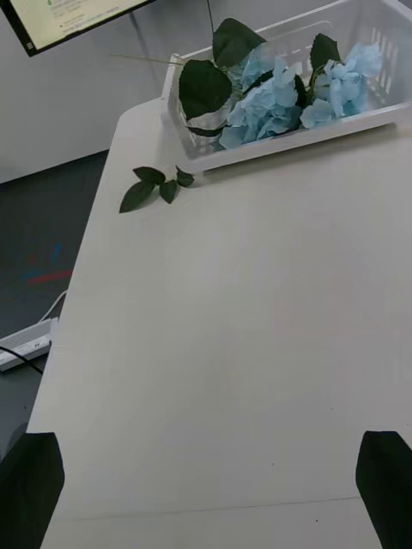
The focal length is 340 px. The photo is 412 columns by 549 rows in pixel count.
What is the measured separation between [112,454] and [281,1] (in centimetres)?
225.6

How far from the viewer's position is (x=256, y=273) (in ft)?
1.316

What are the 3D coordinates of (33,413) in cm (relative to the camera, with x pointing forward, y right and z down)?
(37.0, -18.6, 15.2)

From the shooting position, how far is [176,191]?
0.560 meters

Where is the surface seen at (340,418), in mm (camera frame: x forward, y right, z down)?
(277, 115, 118)

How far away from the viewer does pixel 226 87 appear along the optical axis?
555mm

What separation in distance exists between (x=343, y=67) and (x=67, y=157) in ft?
8.027

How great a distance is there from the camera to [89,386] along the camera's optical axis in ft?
1.218

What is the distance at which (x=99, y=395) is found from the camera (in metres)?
0.359

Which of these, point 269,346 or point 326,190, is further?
point 326,190

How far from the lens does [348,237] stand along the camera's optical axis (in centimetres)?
39.3

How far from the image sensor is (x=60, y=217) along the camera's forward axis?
87.83 inches

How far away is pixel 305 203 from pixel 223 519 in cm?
36.5

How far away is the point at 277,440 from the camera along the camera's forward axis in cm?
28.1

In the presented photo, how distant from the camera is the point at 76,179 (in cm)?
248.6

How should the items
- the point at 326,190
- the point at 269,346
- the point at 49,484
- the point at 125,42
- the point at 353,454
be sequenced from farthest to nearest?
1. the point at 125,42
2. the point at 326,190
3. the point at 269,346
4. the point at 353,454
5. the point at 49,484

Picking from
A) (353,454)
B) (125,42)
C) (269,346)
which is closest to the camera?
(353,454)

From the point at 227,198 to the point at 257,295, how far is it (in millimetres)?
189

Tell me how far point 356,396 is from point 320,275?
0.135 m

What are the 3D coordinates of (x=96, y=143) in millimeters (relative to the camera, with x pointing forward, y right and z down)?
(2435, -761, -959)

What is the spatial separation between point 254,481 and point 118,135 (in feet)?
2.442

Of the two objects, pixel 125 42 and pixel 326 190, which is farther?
pixel 125 42

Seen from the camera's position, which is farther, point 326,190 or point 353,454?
point 326,190
